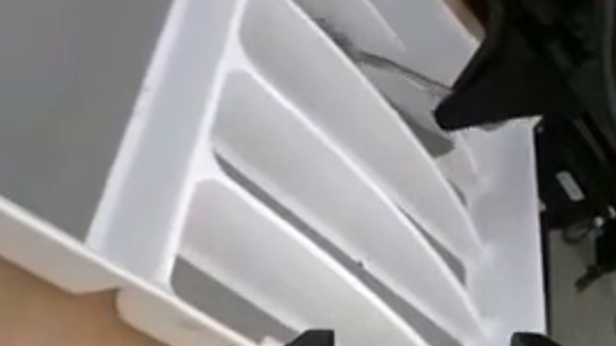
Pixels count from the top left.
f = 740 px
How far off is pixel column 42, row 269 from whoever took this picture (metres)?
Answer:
0.246 m
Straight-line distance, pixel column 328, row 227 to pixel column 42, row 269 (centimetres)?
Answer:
16.6 cm
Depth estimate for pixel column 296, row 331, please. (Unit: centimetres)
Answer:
33.8 cm
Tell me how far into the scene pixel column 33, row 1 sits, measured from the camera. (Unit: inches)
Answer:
11.7 in
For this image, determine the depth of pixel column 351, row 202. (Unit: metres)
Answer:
0.385 m
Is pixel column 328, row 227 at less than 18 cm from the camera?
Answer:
no
